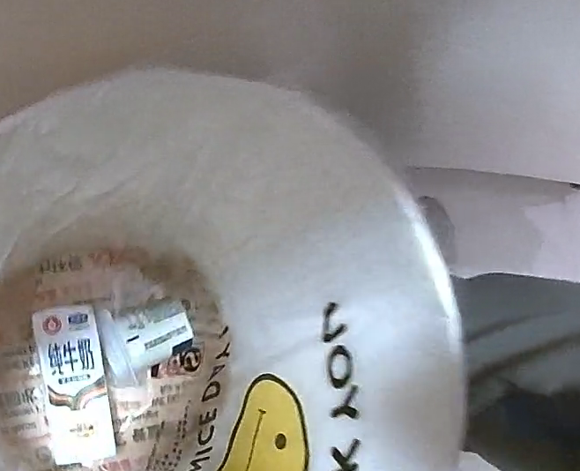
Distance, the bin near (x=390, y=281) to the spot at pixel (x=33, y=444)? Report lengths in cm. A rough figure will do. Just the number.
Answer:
29
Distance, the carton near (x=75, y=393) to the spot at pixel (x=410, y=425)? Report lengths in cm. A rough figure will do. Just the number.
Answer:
25
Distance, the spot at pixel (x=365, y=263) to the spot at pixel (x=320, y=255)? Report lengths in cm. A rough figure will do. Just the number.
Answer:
3
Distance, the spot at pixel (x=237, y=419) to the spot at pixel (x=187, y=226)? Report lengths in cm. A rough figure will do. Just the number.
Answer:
14
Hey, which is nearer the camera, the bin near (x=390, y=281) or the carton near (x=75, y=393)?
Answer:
bin
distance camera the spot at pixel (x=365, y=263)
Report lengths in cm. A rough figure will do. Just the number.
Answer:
26
